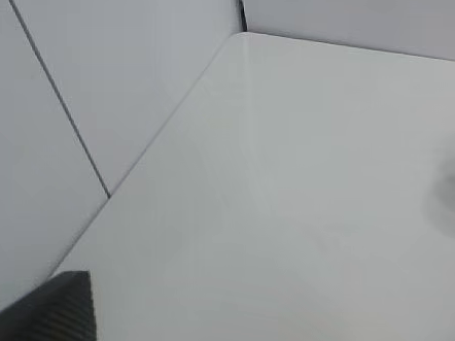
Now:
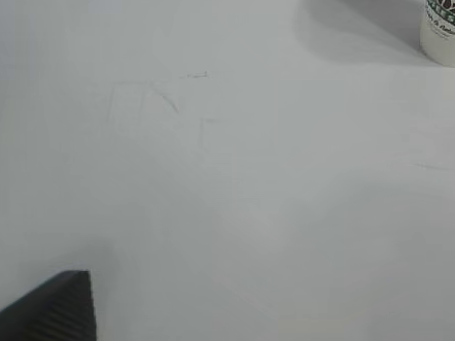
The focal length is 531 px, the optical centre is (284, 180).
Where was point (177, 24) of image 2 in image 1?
[334, 187]
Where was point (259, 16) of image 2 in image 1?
[398, 192]
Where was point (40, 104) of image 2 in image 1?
[225, 228]
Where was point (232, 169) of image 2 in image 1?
[359, 308]
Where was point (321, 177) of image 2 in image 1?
[431, 331]
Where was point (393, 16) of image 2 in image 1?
out of view
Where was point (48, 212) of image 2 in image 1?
[217, 310]
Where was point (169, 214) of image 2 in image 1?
[305, 332]
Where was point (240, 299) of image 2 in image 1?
out of view
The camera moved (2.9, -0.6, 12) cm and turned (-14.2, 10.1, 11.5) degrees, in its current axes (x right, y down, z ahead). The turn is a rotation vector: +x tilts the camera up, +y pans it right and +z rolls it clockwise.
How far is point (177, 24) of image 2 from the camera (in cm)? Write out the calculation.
Same point in image 1: (334, 187)
Lens distortion: small
With the camera's turn undone = (334, 187) rotated by (14.2, -10.1, -11.5) degrees = (227, 53)
Disparity in x = 227 - 177 = 50 px
Pixels from centre = 227 - 284 = -57 px
Depth = (focal length * move right - pixels from centre * move ahead) / disparity = (531 * 2.9 - (-57) * 12) / 50 = (1539.9 - (-684)) / 50 = 2223.9 / 50 = 44.5 cm
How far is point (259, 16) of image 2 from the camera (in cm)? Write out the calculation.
Same point in image 1: (398, 192)
Lens distortion: small
With the camera's turn undone = (398, 192) rotated by (14.2, -10.1, -11.5) degrees = (292, 46)
Disparity in x = 292 - 259 = 33 px
Pixels from centre = 292 - 284 = 8 px
Depth = (focal length * move right - pixels from centre * move ahead) / disparity = (531 * 2.9 - 8 * 12) / 33 = (1539.9 - 96) / 33 = 1443.9 / 33 = 43.8 cm
